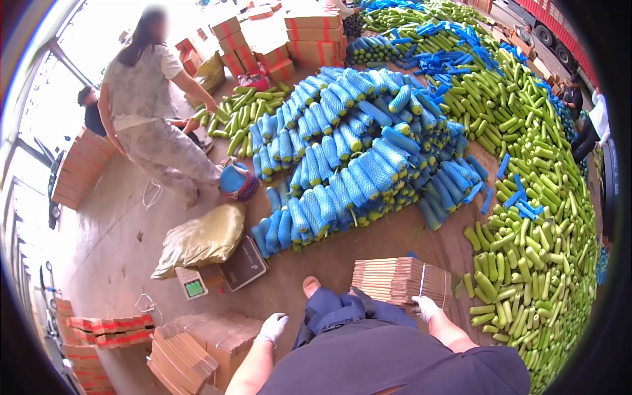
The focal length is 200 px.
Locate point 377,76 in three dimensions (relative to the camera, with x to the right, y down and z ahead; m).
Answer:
(0.432, -0.709, 1.059)

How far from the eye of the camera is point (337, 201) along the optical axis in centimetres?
104.3

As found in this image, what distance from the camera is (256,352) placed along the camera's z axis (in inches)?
13.76

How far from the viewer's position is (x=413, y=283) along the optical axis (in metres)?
0.573

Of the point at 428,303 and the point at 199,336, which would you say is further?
the point at 199,336

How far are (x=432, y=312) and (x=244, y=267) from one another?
1093mm

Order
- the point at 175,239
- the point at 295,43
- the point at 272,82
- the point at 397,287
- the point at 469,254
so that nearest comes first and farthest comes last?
the point at 397,287 → the point at 469,254 → the point at 175,239 → the point at 295,43 → the point at 272,82

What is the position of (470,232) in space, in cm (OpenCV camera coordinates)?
(106.6, 27.1, 98.8)

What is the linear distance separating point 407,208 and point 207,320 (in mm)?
1394

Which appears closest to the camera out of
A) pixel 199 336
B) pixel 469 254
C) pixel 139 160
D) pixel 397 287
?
pixel 397 287

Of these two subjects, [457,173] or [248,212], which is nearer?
[457,173]

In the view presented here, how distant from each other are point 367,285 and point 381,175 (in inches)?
20.37

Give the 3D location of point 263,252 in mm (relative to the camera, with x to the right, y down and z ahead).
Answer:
(-288, 397, 1257)

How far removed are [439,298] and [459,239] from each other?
0.621 metres

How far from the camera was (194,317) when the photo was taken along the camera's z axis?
0.838 m

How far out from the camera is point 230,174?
4.489 feet

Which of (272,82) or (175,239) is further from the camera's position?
(272,82)

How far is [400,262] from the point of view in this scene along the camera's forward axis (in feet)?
2.101

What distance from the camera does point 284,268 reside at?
122.9 centimetres

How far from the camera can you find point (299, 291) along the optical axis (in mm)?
1156

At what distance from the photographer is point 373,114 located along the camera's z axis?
1.037m

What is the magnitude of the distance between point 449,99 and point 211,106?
1.801 m

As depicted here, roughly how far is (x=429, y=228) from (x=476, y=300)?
0.639 m
